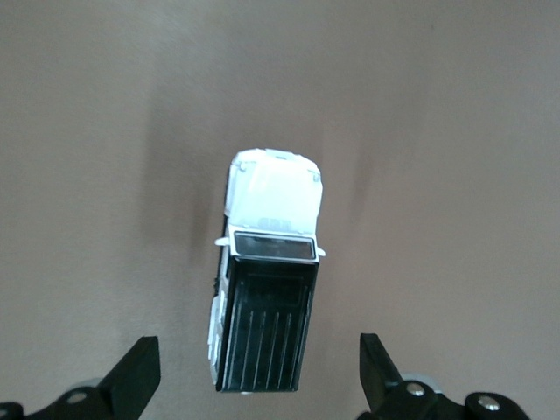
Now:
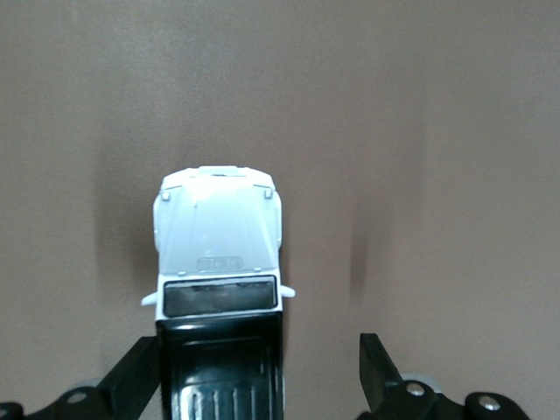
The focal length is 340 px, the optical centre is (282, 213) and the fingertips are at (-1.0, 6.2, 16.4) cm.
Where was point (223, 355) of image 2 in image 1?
[274, 286]
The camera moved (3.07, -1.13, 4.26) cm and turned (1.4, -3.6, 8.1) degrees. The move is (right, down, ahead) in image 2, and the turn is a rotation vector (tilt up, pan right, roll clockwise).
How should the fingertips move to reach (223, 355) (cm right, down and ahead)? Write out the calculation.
Same point in image 1: (274, 286)
Lens distortion: small
Corrected for the turn = (274, 286) rotated by (-1.4, 3.6, -8.1) degrees = (306, 294)
Parallax in x = 306 − 223 = 83 px
Pixels from centre = 306 − 282 = 24 px
Depth = (focal length × move right − pixels from centre × move ahead) / parallax = (340 × 3.07 − 24 × 4.26) / 83 = (1043.8 − 102.24) / 83 = 941.56 / 83 = 11.3 cm
Right of the camera = (x − centre x) × depth / focal length = (223 − 282) × 11.3 / 340 = -2.0 cm
Down from the camera = (y − centre y) × depth / focal length = (355 − 213) × 11.3 / 340 = 4.7 cm
From the fingertips = (right, down, depth) − fingertips = (-2.0, 4.7, 11.3) − (-1.0, 6.2, 16.4) = (-1.0, -1.5, -5.1) cm
Is that point where the fingertips would close? no
